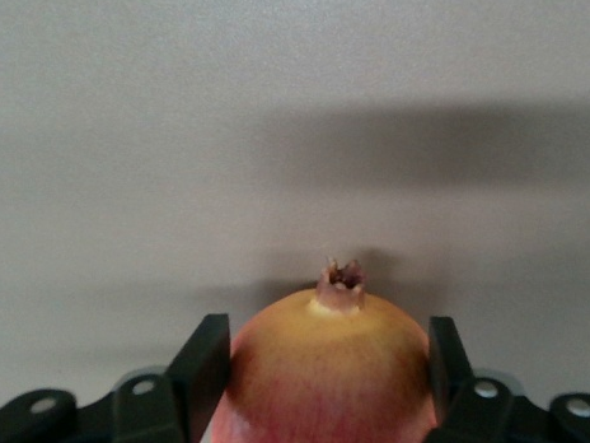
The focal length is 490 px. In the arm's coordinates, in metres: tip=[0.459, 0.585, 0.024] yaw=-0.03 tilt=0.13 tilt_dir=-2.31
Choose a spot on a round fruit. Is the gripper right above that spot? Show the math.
Round fruit: at (327, 379)
Going straight down, the gripper lands at: (331, 339)
Error right in the picture ~ 0.002 m
Error up in the picture ~ 0.003 m
Picture right, in the arm's axes = (cos(yaw), sin(yaw)) = (cos(-0.03), sin(-0.03)) = (1.000, -0.030)
Picture up, in the arm's axes = (-sin(yaw), cos(yaw)) = (0.030, 1.000)
Move = error right * picture right + error up * picture up = 0.002 * (1.000, -0.030) + 0.003 * (0.030, 1.000) = (0.002, 0.003) m
New position = tip + move = (0.459, 0.585) + (0.002, 0.003) = (0.461, 0.588) m
Length of the move = sqrt(0.002**2 + 0.003**2) = 0.004 m
Lined up (within 0.02 m)? 0.004 < 0.02, so yes
